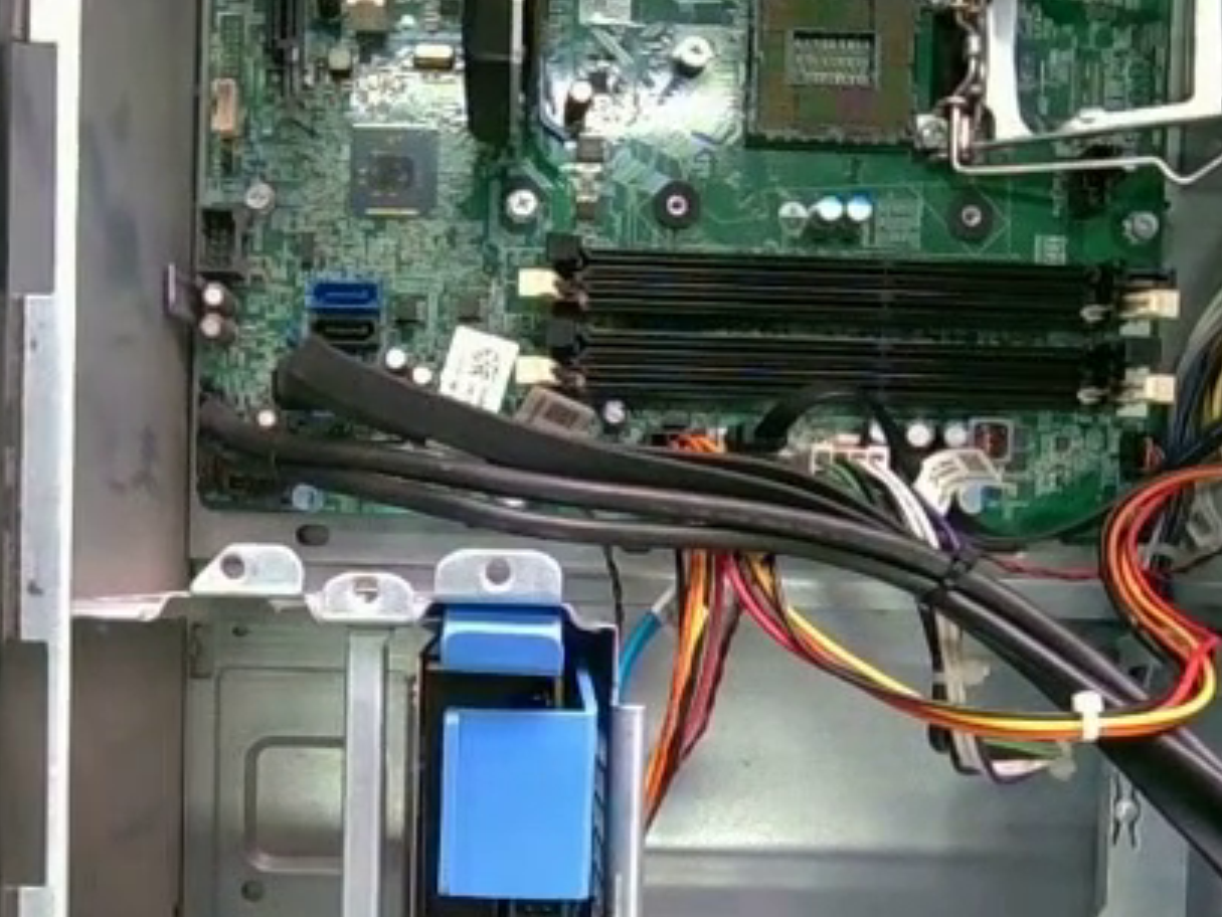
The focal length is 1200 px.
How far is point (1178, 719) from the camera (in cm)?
22.1
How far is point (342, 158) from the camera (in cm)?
30.0
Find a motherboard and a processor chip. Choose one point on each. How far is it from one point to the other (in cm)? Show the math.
Motherboard: at (580, 152), depth ≈ 30.0 cm
Processor chip: at (831, 82), depth ≈ 29.8 cm
Difference across the image ≈ 6.5 cm
Depth difference = 30.0 - 29.8 = 0.2 cm
Total distance = √(difference across the image² + depth difference²) = √(6.5² + 0.2²) = 6.5 cm
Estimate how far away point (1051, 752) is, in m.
0.284
